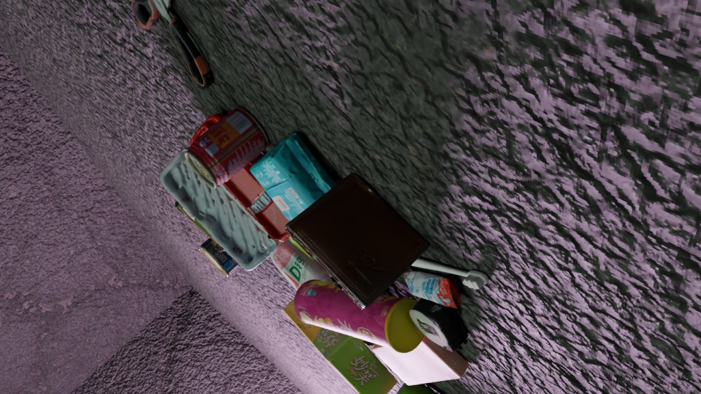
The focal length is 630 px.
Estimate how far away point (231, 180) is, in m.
0.895
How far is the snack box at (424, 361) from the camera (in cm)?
90.9
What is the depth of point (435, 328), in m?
0.757
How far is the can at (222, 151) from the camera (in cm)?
81.7
